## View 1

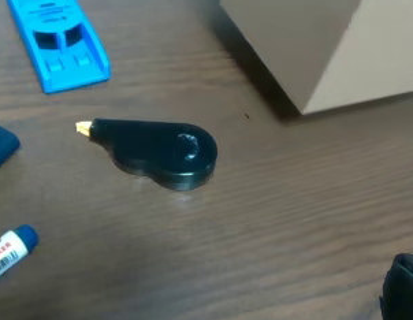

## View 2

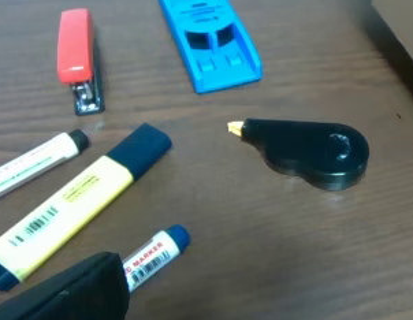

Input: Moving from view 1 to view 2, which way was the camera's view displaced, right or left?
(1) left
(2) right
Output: (1) left
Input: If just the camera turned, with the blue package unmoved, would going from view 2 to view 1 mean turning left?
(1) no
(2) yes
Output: (1) no
